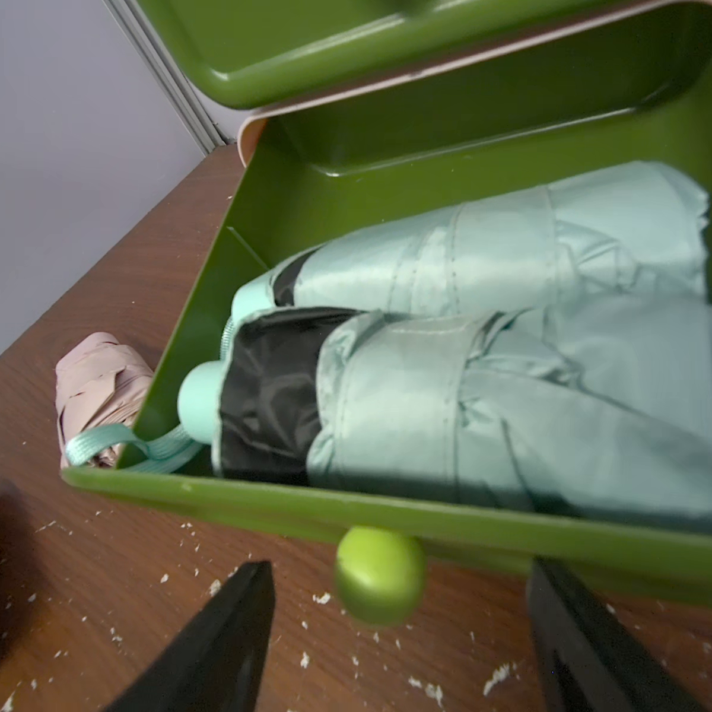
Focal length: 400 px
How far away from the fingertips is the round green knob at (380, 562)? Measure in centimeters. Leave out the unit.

0.5

